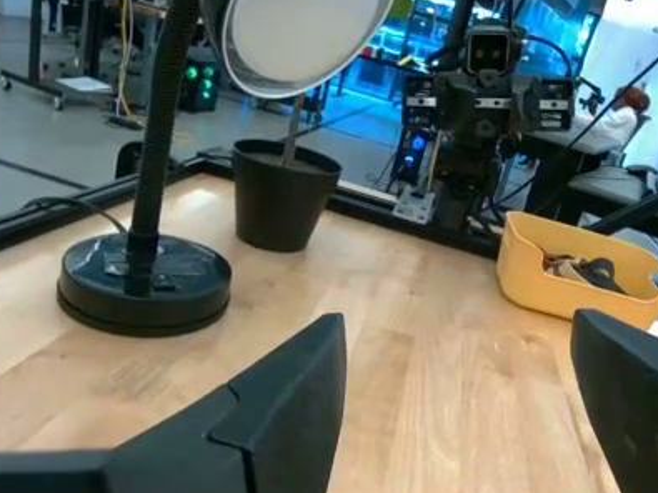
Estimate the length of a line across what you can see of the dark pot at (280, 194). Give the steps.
Physical size: about 9.5 cm
Edges: (235, 186), (324, 208)
Size in the image = sqrt((324 - 235)^2 + (208 - 186)^2) = 92 px
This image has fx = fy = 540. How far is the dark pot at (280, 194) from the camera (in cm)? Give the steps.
Depth = focal length * physical size / size in the image = 540 * 9.5 / 92 = 55.8 cm
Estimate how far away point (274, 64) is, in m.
0.316
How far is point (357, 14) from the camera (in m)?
0.326
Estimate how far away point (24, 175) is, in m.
2.675
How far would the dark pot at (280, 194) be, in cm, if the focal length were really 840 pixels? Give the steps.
Depth = focal length * physical size / size in the image = 840 * 9.5 / 92 = 86.7 cm
